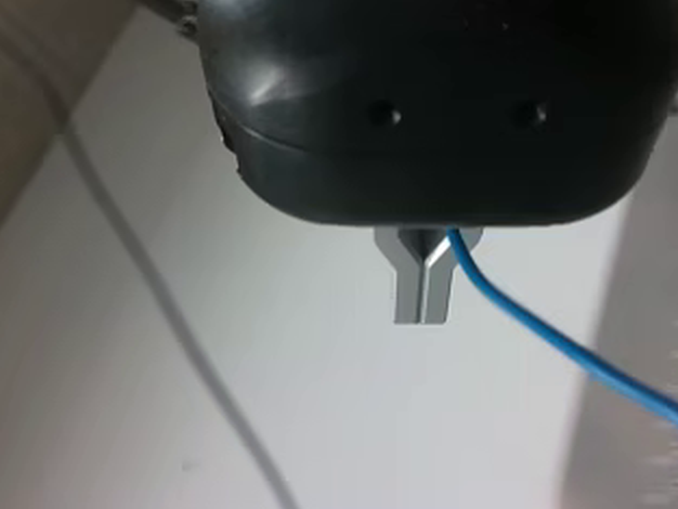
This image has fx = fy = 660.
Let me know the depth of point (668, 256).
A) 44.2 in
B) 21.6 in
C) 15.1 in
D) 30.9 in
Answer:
C
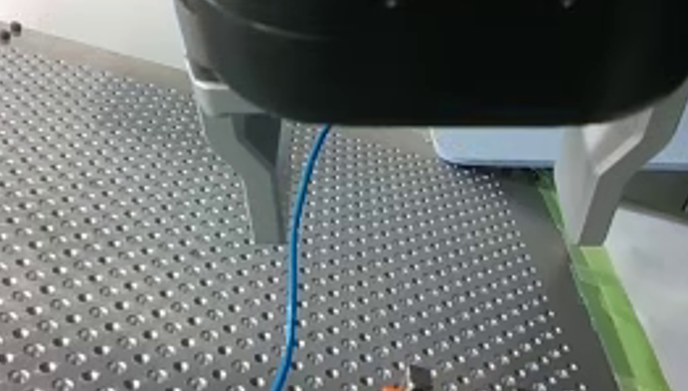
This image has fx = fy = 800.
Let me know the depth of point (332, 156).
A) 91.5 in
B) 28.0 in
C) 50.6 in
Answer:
B
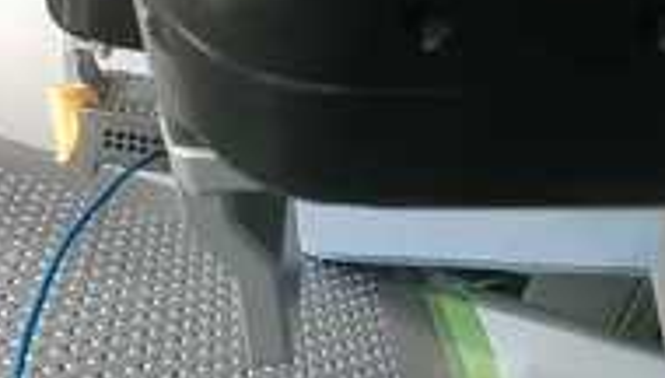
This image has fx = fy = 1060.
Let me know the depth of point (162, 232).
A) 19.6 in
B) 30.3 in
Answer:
B
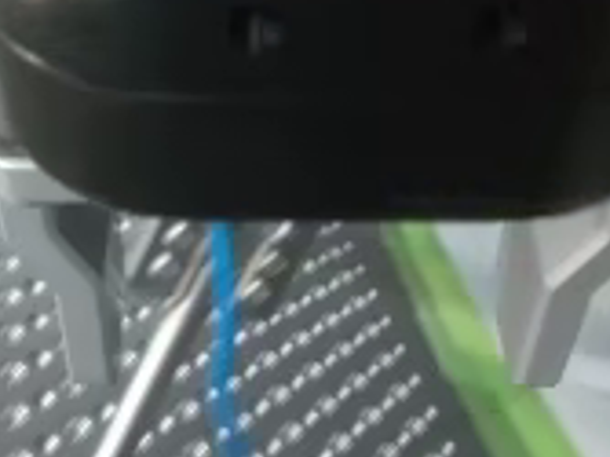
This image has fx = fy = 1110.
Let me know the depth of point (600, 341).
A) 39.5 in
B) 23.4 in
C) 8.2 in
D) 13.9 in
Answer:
B
